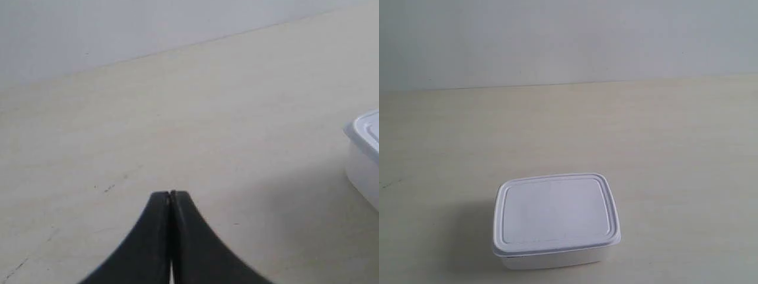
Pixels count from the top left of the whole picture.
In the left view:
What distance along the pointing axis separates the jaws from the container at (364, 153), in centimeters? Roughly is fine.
About 16 cm.
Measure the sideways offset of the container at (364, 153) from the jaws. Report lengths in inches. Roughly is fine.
7 in right.
